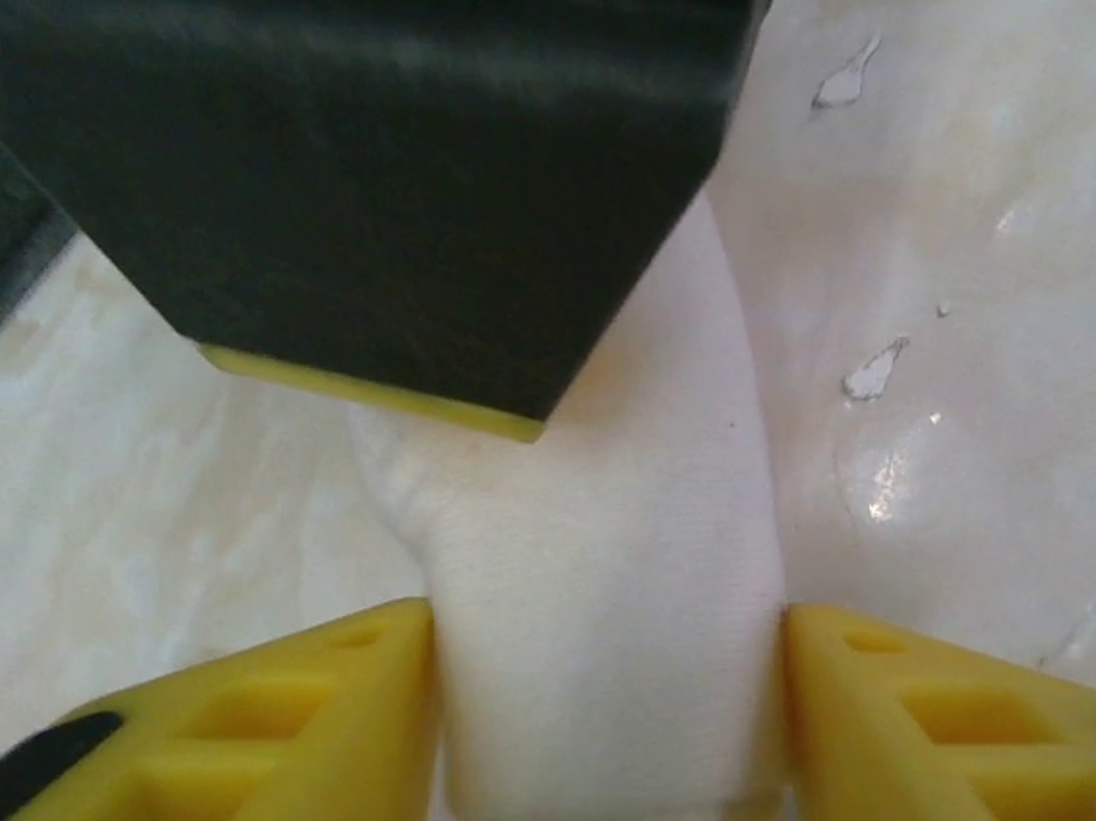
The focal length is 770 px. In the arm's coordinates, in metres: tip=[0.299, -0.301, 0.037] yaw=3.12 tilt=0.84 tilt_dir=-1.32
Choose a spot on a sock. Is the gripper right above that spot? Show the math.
Sock: at (610, 570)
Where the gripper would land: (613, 640)
Gap right in the picture ≈ 0.003 m
Gap up in the picture ≈ 0.008 m
Picture right, in the arm's axes = (cos(yaw), sin(yaw)) = (cos(3.12), sin(3.12)) = (-1.000, 0.022)
Picture up, in the arm's axes = (-sin(yaw), cos(yaw)) = (-0.022, -1.000)
Move = gap right × picture right + gap up × picture up = 0.003 × (-1.000, 0.022) + 0.008 × (-0.022, -1.000) = (-0.003, -0.008) m
Target = tip + move = (0.299, -0.301) + (-0.003, -0.008) = (0.296, -0.309) m
Length of the move = √((-0.003)² + (-0.008)²) = 0.009 m
Lined up (within 0.02 m)? 0.009 < 0.02, so yes
